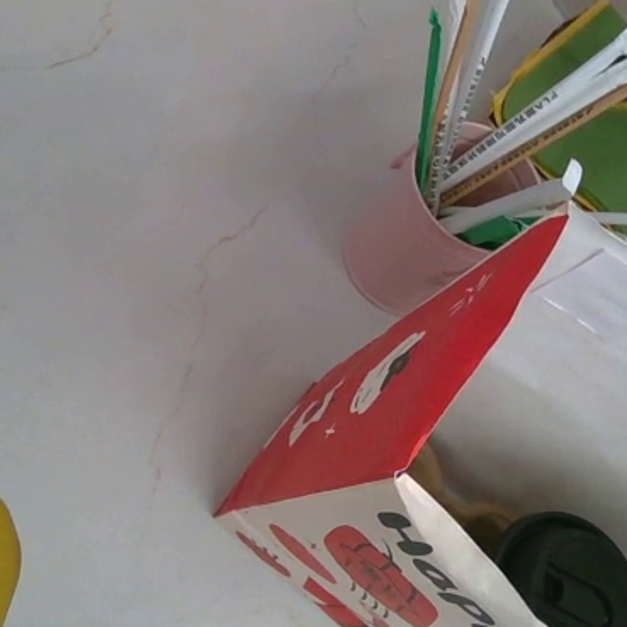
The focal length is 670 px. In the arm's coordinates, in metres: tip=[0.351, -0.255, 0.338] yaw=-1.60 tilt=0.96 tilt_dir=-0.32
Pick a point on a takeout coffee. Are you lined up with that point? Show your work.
Takeout coffee: at (571, 585)
Where the gripper would land, going straight down: (131, 584)
Error right in the picture: about 0.190 m
Error up in the picture: about -0.002 m
Picture right, in the arm's axes = (cos(yaw), sin(yaw)) = (cos(-1.60), sin(-1.60)) = (-0.029, -1.000)
Picture up, in the arm's axes = (-sin(yaw), cos(yaw)) = (1.000, -0.029)
Move = error right * picture right + error up * picture up = 0.190 * (-0.029, -1.000) + (-0.002) * (1.000, -0.029) = (-0.008, -0.190) m
Target = tip + move = (0.351, -0.255) + (-0.008, -0.190) = (0.343, -0.445) m
Length of the move = sqrt((-0.008)^2 + (-0.190)^2) = 0.190 m
Lined up (within 0.02 m)? 0.190 >= 0.02, so no
